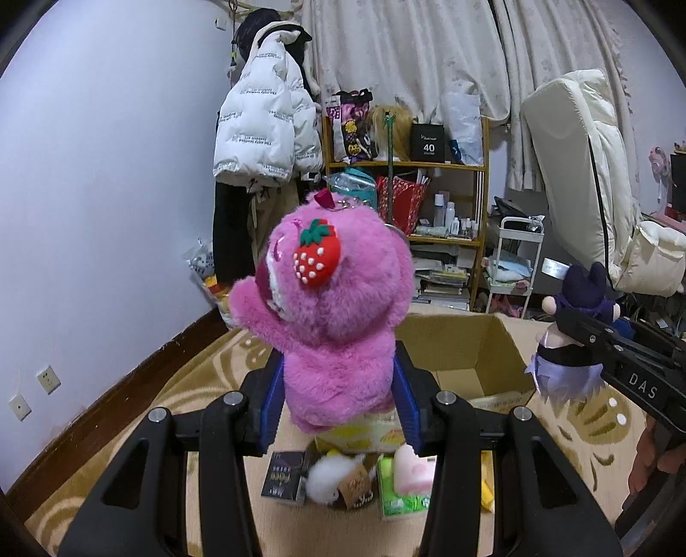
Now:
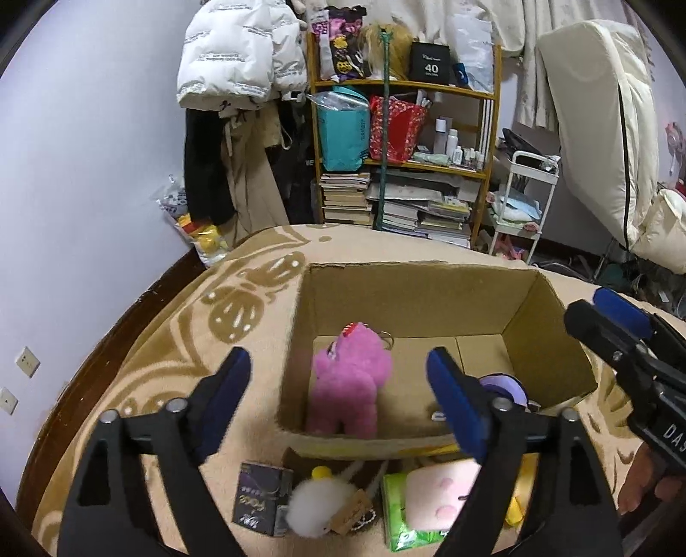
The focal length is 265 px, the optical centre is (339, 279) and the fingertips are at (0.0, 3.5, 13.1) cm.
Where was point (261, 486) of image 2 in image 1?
[288, 464]
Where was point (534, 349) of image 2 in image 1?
[501, 379]
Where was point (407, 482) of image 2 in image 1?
[394, 456]
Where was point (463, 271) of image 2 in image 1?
[433, 320]
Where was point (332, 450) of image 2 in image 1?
[340, 435]
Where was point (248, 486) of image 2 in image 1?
[278, 465]
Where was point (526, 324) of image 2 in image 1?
[489, 357]
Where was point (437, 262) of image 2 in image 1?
[413, 316]
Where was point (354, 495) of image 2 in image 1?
[357, 466]
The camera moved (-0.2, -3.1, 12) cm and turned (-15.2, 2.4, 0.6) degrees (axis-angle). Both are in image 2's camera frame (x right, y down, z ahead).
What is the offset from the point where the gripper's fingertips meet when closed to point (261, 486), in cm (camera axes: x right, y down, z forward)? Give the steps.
Match in image 1: (288, 464)
Lens distortion: too large to triangulate
Depth ≈ 15.6 cm
Right of the camera ≈ -6.2 cm
Down from the camera ≈ 16.6 cm
Offset = (right, down, depth) - fingertips = (-6.2, 16.6, 15.6) - (0.0, 3.5, 13.1) = (-6.2, 13.1, 2.5) cm
Would closing now pinch that exact spot? no
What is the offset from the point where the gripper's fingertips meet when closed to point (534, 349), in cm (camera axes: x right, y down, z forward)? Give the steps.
Match in image 1: (501, 379)
Lens distortion: too large to triangulate
Depth ≈ 21.9 cm
Right of the camera ≈ 20.8 cm
Down from the camera ≈ 7.5 cm
Offset = (right, down, depth) - fingertips = (20.8, 7.5, 21.9) - (0.0, 3.5, 13.1) = (20.8, 4.0, 8.8) cm
Would closing now pinch that exact spot? no
